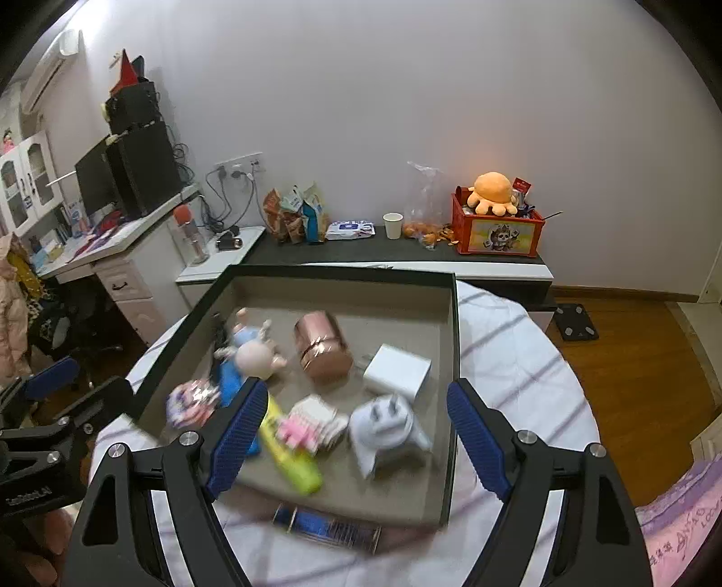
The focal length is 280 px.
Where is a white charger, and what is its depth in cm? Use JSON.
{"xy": [397, 371], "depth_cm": 23.5}
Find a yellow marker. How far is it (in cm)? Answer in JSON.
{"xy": [291, 456], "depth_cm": 19.2}
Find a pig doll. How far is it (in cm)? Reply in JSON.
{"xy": [255, 356], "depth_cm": 24.9}
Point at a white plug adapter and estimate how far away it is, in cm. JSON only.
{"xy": [388, 426], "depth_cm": 17.2}
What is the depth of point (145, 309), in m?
0.911
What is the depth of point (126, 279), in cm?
80.1
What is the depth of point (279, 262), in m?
1.040
